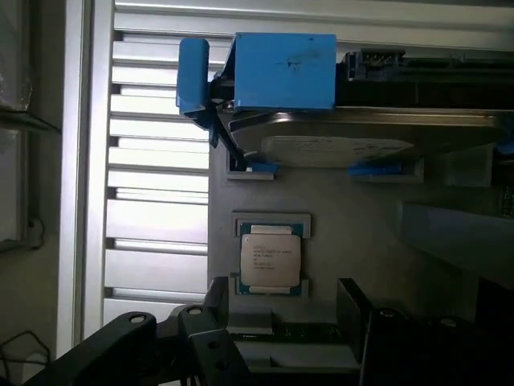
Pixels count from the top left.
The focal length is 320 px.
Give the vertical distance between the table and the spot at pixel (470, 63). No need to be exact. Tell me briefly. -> Measured up from the table, the spot at pixel (470, 63) is at 15 centimeters.
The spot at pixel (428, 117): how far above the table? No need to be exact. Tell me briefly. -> Relative to the table, the height of the spot at pixel (428, 117) is 15 centimeters.
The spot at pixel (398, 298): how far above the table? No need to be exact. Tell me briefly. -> Measured up from the table, the spot at pixel (398, 298) is at 0 centimeters.
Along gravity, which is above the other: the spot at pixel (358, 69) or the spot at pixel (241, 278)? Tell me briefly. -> The one that's higher is the spot at pixel (358, 69).
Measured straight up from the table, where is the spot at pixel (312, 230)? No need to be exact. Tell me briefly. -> Relative to the table, the height of the spot at pixel (312, 230) is 0 centimeters.
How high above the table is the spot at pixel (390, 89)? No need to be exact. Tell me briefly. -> The spot at pixel (390, 89) is 15 centimeters above the table.
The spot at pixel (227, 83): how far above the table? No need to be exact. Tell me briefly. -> Relative to the table, the height of the spot at pixel (227, 83) is 15 centimeters.
